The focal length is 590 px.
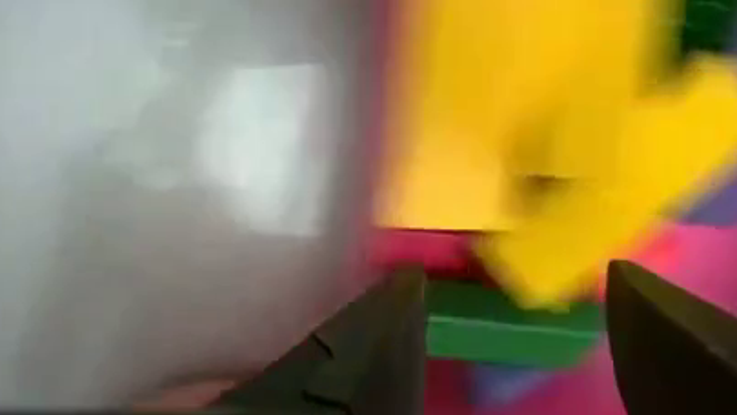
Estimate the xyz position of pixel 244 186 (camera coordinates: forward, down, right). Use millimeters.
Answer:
(195, -7, -38)

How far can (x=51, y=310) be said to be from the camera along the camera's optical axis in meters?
0.208

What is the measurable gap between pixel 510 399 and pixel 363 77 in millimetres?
116

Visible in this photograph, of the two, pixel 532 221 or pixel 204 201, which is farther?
pixel 204 201

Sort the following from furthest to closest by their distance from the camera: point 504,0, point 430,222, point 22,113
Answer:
point 22,113
point 430,222
point 504,0

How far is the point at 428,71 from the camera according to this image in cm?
12.0

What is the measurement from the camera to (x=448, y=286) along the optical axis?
183 mm

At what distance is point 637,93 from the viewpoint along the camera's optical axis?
12.7 centimetres

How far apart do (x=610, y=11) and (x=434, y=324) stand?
9.8 centimetres

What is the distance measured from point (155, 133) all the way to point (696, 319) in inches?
6.19

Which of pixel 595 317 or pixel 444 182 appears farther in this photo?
pixel 595 317

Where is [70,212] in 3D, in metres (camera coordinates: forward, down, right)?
(0.193, 0.001, -0.089)

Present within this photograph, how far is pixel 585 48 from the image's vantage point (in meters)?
0.122

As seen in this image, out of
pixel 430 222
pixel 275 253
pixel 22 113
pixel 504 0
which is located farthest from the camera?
pixel 275 253

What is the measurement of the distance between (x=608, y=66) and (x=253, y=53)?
101mm

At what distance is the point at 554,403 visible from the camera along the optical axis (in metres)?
0.209

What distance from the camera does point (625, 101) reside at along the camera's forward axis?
0.128 m

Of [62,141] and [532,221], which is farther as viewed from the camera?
[62,141]

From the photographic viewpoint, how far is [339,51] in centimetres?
17.9

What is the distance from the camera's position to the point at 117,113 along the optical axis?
0.592ft

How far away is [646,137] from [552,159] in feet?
0.079

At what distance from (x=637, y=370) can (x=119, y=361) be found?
18.7 centimetres

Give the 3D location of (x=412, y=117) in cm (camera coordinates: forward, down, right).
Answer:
(12.5, -1.9, 1.0)
